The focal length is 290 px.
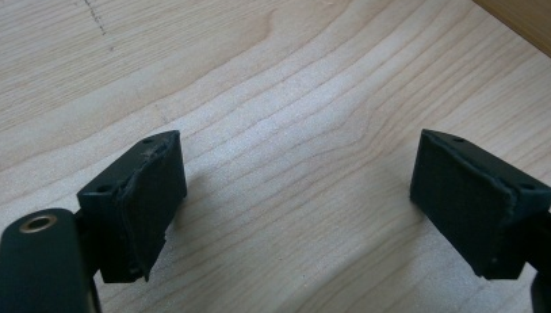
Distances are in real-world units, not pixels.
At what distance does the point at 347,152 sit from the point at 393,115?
0.082 feet

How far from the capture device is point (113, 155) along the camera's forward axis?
106mm

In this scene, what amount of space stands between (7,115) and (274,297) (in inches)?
4.73

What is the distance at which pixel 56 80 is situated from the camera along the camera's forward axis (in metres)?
0.12

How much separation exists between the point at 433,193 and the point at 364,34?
0.273 feet

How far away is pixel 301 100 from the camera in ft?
0.38

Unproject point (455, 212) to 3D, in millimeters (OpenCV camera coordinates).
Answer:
(43, 13, 69)

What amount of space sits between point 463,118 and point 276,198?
0.260 ft

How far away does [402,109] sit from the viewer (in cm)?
11.4

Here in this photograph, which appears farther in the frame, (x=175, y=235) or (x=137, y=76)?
(x=137, y=76)

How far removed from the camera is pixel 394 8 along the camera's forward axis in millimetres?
137

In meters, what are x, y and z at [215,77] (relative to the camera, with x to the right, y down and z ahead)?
(-0.024, -0.032, 0.120)

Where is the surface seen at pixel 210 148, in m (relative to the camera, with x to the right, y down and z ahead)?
(-0.024, -0.003, 0.107)

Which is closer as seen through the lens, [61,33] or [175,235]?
[175,235]

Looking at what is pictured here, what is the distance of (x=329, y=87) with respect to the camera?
11.8 cm

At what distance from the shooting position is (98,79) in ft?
0.40

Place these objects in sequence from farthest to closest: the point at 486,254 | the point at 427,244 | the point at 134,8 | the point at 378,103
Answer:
1. the point at 134,8
2. the point at 378,103
3. the point at 427,244
4. the point at 486,254

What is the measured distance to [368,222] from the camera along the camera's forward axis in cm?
9.6

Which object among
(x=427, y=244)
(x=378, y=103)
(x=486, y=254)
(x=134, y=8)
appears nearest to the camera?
(x=486, y=254)

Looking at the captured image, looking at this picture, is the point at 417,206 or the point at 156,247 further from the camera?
the point at 417,206

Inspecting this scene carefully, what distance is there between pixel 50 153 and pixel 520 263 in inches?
5.57

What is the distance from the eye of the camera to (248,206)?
0.323 ft

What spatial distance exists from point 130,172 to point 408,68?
11.2 cm
